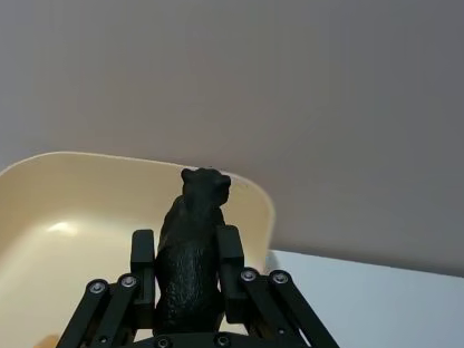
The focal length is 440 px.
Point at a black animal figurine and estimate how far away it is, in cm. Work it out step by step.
Position in the image: (190, 306)
Edge pixels: (158, 250), (217, 253)
Apparent span = √((217 − 158)² + (253 − 250)²) = 59 px
Real span ≈ 2.1 cm
Depth = focal length × real span ÷ apparent span = 440 × 2.1 ÷ 59 = 15.7 cm
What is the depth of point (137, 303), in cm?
14.2
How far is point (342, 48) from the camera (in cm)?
28.1
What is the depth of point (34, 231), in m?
0.424
